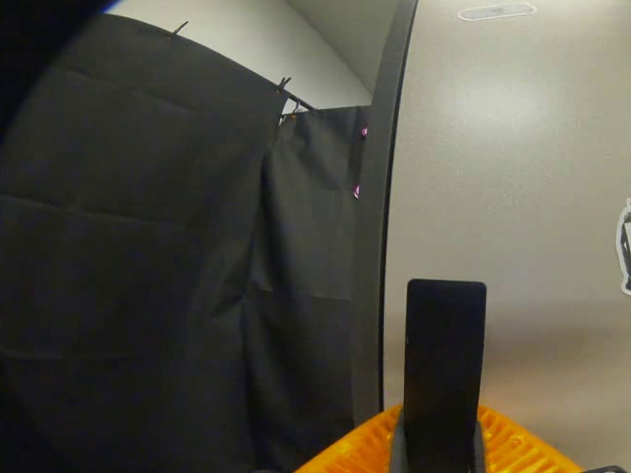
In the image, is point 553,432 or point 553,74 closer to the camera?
point 553,432

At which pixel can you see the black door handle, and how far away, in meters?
(444, 375), 0.100 meters

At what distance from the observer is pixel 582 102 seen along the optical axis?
12.2 centimetres

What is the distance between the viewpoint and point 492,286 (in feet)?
0.444

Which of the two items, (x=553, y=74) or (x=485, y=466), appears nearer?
(x=485, y=466)

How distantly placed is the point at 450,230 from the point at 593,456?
7.36 inches

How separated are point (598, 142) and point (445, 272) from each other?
0.131 metres

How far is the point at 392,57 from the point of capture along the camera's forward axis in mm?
208

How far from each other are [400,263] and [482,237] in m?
0.048

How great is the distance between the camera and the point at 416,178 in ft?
0.560

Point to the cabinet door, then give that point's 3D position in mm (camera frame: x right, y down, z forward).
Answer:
[589, 202], at (140, -26, 113)

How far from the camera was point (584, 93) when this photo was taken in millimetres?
121

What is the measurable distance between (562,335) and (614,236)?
0.069 m

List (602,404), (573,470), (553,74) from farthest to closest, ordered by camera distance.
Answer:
(553,74)
(602,404)
(573,470)

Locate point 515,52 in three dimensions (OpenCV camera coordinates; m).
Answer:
(0.123, -0.162, 0.152)

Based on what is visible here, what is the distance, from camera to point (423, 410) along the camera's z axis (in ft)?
0.330

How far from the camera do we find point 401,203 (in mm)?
172

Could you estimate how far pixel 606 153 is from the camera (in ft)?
0.362

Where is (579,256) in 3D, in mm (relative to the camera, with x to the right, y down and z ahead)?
(131, 9, 112)
